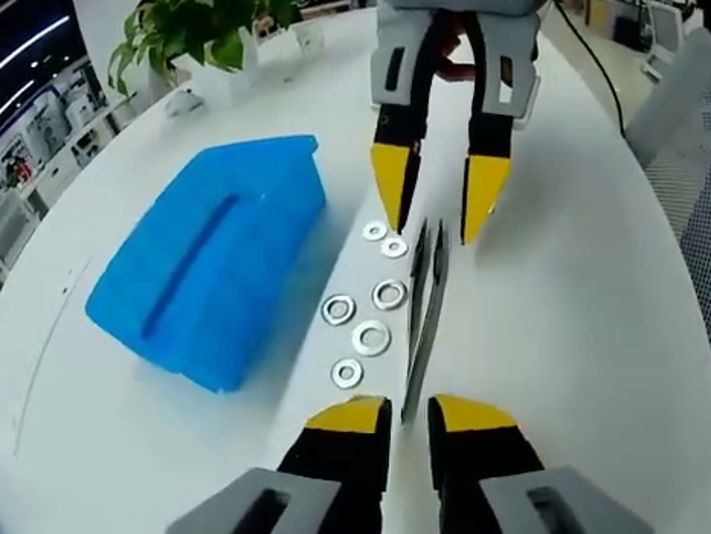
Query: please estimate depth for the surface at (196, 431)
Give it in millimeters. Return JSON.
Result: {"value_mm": 148}
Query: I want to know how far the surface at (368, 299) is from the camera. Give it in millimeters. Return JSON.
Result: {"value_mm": 176}
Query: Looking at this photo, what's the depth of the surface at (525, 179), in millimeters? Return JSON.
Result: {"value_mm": 205}
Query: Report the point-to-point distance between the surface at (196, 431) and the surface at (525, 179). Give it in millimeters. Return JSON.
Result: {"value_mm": 272}
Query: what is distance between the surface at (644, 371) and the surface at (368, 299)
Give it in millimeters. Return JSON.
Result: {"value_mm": 154}
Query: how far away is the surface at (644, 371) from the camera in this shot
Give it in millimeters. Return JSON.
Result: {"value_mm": 104}
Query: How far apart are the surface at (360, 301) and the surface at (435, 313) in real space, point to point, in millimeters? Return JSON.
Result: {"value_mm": 42}
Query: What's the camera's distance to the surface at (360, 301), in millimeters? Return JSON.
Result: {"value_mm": 176}
